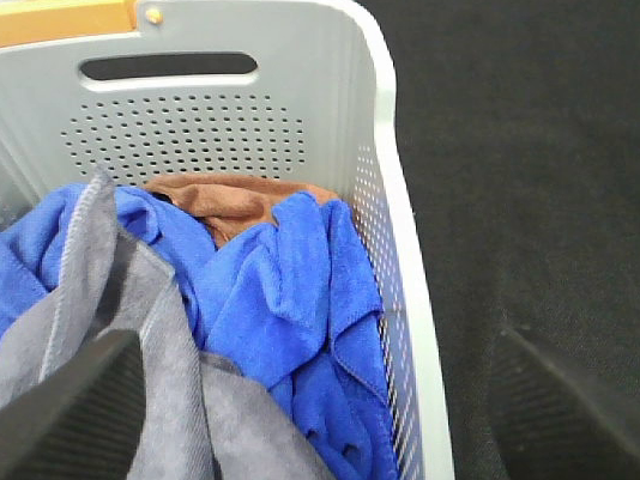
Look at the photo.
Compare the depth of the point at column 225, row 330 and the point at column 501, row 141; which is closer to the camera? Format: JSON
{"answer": "point at column 225, row 330"}

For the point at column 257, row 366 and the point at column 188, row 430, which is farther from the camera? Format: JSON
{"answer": "point at column 257, row 366"}

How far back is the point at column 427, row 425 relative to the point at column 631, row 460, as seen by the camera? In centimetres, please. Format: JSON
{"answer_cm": 14.8}

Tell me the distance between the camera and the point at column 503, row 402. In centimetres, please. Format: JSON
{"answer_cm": 11.5}

